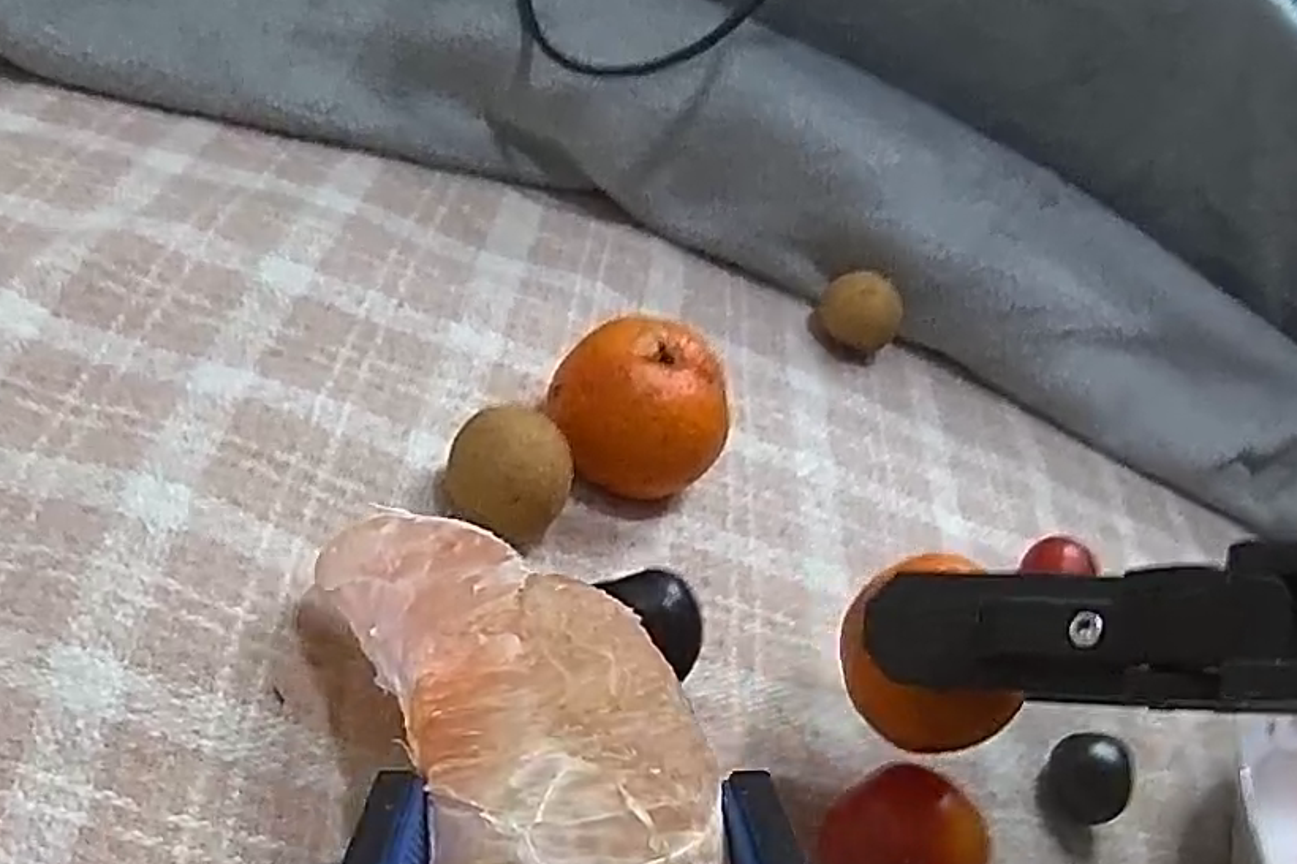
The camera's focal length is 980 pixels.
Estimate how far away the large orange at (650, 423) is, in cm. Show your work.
True span ≈ 4.0 cm
Endpoints: (603, 323), (682, 489)
Apparent span = sqrt((682 - 603)^2 + (489 - 323)^2) = 184 px
Depth = focal length * true span / apparent span = 980 * 4.0 / 184 = 21.3 cm
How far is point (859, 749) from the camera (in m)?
0.20
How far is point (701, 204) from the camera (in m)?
0.29
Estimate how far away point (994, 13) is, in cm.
28.4
